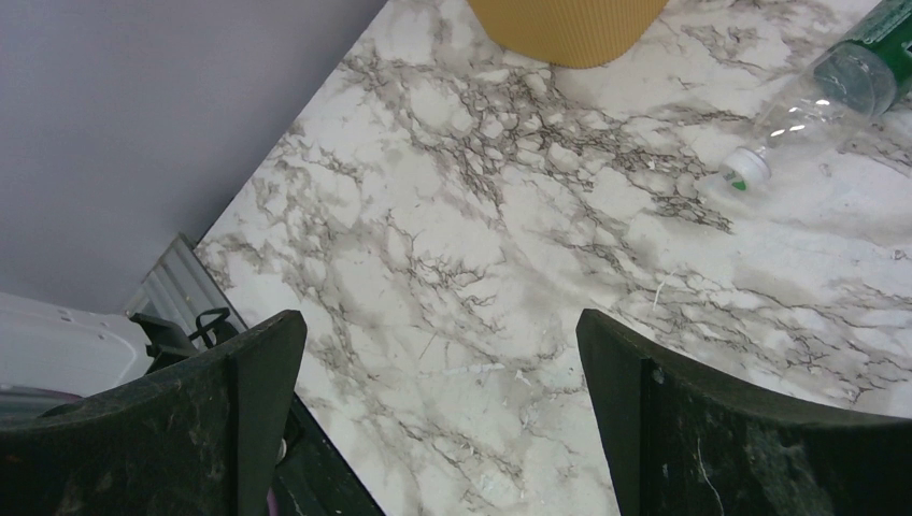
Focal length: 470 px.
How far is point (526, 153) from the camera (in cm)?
48.2
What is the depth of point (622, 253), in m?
0.407
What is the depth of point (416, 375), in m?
0.452
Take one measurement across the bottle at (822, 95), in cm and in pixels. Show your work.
Actual size ≈ 6.2 cm
Edge pixels: (802, 72), (854, 132)
Size in pixels = √((854 - 802)² + (132 - 72)²) = 79 px
